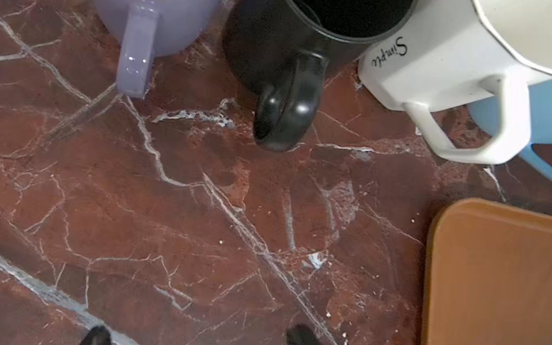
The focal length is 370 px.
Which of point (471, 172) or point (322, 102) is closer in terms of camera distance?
point (322, 102)

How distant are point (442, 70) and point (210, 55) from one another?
140 millimetres

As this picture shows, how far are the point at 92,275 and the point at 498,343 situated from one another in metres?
0.276

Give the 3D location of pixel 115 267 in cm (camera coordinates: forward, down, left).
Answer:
(21.9, 5.4, 9.9)

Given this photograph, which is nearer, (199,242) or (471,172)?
(199,242)

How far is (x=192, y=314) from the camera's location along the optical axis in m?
0.233

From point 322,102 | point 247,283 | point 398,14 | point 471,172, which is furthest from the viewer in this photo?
point 471,172

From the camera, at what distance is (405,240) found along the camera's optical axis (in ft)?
0.950

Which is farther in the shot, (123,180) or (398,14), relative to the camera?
(123,180)

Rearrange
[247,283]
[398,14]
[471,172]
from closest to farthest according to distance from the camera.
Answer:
1. [398,14]
2. [247,283]
3. [471,172]

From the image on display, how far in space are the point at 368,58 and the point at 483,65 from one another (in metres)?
0.077

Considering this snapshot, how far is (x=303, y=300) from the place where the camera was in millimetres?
259

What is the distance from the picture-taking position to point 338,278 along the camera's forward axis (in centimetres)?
26.9

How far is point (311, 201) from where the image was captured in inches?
10.56

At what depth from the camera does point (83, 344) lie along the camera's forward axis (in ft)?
0.264

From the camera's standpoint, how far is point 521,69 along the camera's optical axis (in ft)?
0.628

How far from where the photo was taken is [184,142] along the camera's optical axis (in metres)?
0.241

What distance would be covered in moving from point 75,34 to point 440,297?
0.298m

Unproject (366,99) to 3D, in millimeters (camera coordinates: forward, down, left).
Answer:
(292, -51, -64)

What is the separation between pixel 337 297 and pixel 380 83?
135 mm

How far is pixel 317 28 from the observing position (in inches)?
6.71

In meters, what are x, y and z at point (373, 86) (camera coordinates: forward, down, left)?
(0.274, -0.057, -0.065)

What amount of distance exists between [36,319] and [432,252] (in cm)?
25.3
